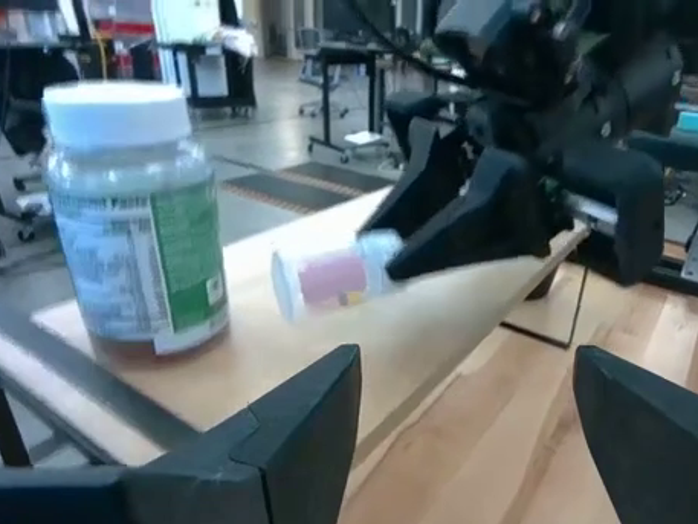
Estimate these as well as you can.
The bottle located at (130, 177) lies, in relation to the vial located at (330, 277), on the left side of it in the image.
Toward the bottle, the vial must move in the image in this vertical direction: up.
